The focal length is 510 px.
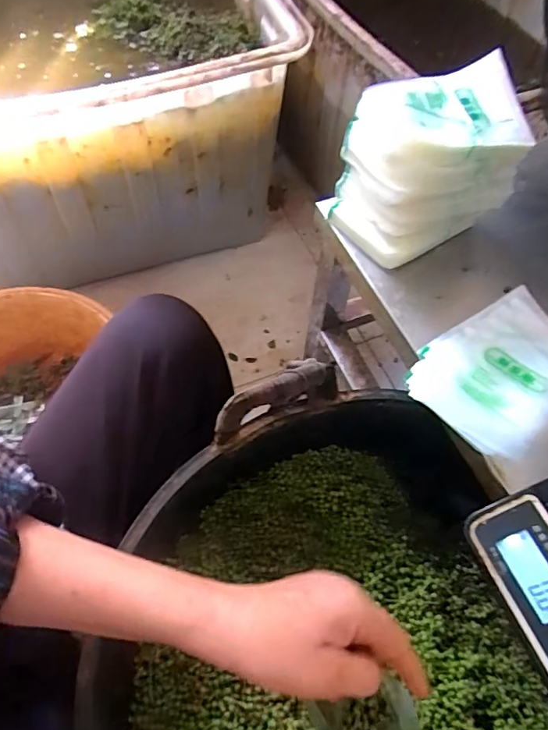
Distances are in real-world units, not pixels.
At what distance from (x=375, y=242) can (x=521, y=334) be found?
7.05 inches

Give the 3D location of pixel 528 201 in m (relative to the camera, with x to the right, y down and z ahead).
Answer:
(0.327, -0.210, 0.659)

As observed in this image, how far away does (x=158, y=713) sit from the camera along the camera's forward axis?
1.342 ft

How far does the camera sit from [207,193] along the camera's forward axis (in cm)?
97.7

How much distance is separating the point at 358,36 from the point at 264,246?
0.479 m

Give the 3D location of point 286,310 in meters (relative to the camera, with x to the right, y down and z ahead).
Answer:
(0.028, -0.120, 1.116)

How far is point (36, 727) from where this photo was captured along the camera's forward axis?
326 mm

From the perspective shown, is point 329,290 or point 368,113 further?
point 329,290

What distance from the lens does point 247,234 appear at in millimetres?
1173

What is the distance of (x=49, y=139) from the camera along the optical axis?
0.750m

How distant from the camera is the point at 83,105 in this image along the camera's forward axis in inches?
28.00

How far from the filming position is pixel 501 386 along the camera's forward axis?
48.2cm

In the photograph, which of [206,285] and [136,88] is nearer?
[136,88]

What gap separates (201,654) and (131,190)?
2.686ft

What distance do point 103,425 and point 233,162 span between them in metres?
0.598

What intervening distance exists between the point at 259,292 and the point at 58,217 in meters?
0.430

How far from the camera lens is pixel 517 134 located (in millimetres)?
471

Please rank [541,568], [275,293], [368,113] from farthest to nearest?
[275,293] > [368,113] > [541,568]

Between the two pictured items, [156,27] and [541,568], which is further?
[156,27]

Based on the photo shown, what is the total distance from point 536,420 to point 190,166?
2.354 feet

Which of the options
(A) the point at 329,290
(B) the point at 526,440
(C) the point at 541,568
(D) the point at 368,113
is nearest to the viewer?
(C) the point at 541,568

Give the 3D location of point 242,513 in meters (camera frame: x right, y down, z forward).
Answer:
(-0.031, 0.146, 0.498)

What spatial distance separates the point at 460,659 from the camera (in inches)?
18.30
